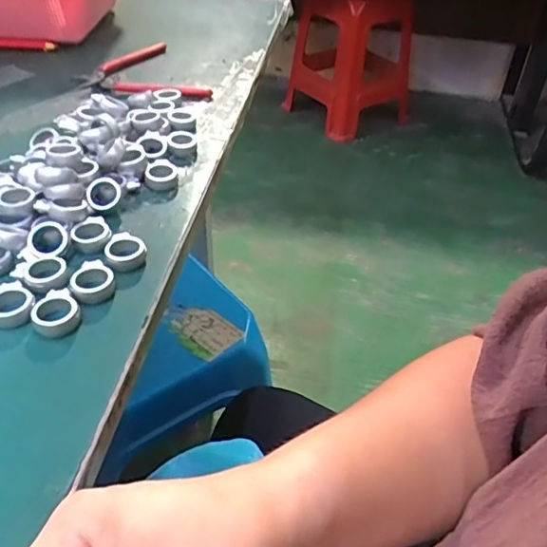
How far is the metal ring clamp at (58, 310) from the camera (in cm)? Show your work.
Opposite edges: (30, 314), (81, 314)
Actual span across the line of sight ~ 2.9 cm
Apparent span = 81 - 30 = 51 px
Focal length ~ 560 px
Distance = focal length * actual span / apparent span = 560 * 2.9 / 51 = 31.8 cm
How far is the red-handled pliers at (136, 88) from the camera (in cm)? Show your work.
Opposite edges: (77, 78), (211, 89)
Actual span across the line of sight ~ 14.3 cm
Apparent span = sqrt((211 - 77)**2 + (89 - 78)**2) = 134 px
Distance = focal length * actual span / apparent span = 560 * 14.3 / 134 = 59.8 cm
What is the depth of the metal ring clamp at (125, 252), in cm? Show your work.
Opposite edges: (103, 252), (147, 252)
Actual span across the line of sight ~ 2.8 cm
Apparent span = 147 - 103 = 44 px
Distance = focal length * actual span / apparent span = 560 * 2.8 / 44 = 35.6 cm
